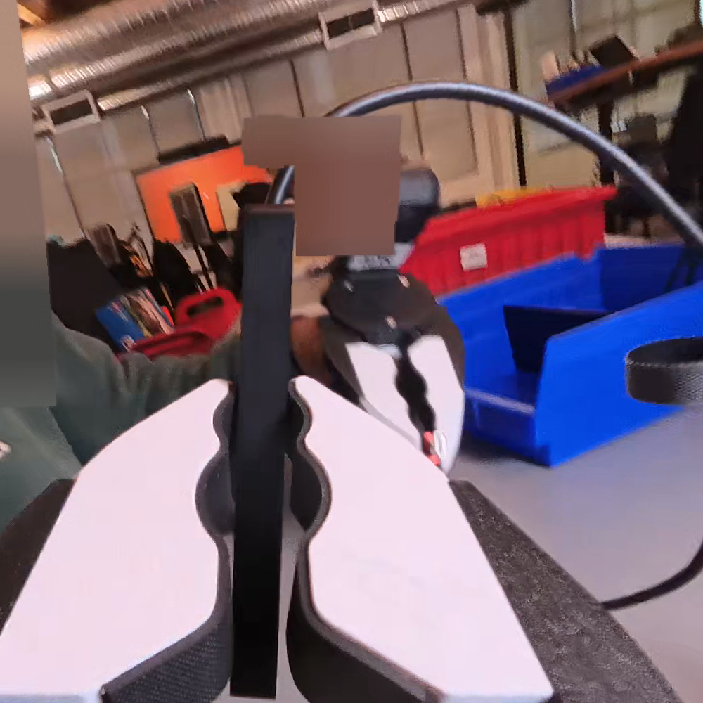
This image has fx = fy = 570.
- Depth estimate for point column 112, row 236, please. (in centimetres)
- about 414.8 cm
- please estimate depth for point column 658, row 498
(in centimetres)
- about 39.2 cm
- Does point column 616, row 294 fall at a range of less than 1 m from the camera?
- yes
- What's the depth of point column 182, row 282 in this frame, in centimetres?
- about 465.0 cm
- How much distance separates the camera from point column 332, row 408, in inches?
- about 4.5 in
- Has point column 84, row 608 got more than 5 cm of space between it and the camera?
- yes
